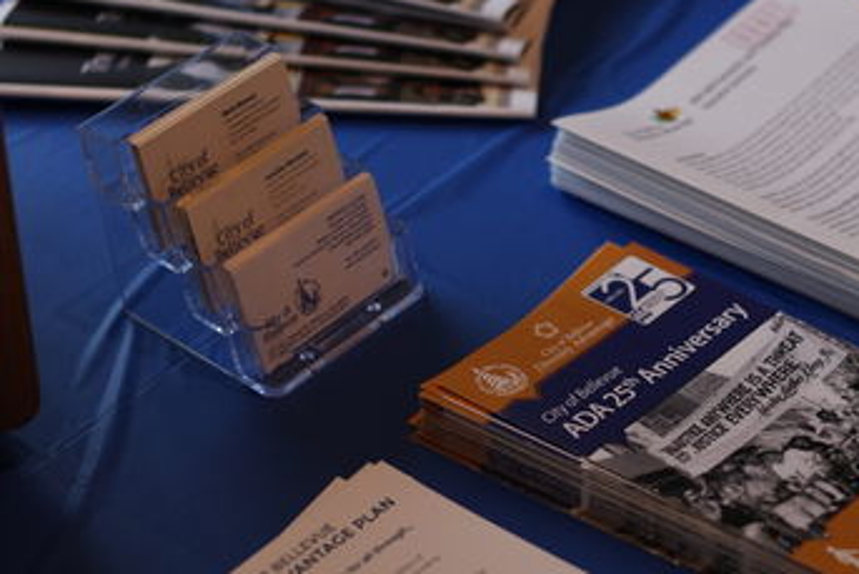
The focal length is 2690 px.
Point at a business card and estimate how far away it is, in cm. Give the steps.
Location: (311, 271)
Edge pixels: (249, 339), (379, 201)
Apparent size = √((379 - 249)² + (339 - 201)²) = 190 px
Actual size ≈ 8.4 cm
Depth = focal length × actual size / apparent size = 2690 × 8.4 / 190 = 118.9 cm
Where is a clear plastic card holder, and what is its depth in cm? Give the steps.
Location: (171, 249)
Edge pixels: (106, 109), (309, 377)
Apparent size = √((309 - 106)² + (377 - 109)²) = 336 px
Actual size ≈ 15.1 cm
Depth = focal length × actual size / apparent size = 2690 × 15.1 / 336 = 120.9 cm
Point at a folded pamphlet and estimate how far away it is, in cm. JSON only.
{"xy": [727, 437], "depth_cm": 114.5}
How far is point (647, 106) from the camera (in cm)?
133.9
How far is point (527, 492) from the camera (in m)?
1.153
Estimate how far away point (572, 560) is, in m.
1.125
